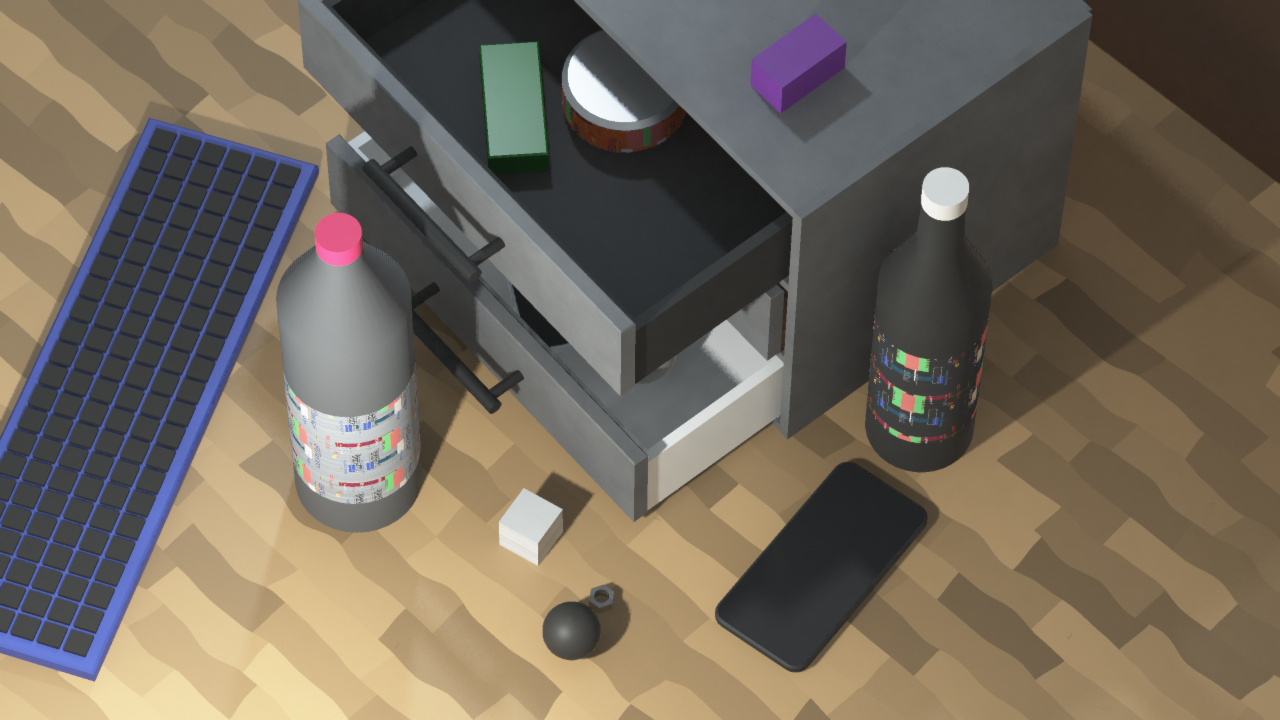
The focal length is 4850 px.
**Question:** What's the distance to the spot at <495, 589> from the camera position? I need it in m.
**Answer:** about 3.31 meters

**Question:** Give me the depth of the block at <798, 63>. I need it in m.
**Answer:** about 3.16 meters

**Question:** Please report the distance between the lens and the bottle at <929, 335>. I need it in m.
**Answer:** about 3.21 meters

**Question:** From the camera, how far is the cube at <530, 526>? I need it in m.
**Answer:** about 3.30 meters

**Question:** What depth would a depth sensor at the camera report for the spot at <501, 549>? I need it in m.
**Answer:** about 3.33 meters

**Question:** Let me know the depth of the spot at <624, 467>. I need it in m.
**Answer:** about 3.28 meters

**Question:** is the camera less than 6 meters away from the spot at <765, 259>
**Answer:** yes

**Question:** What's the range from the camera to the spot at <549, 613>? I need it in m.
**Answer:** about 3.27 meters

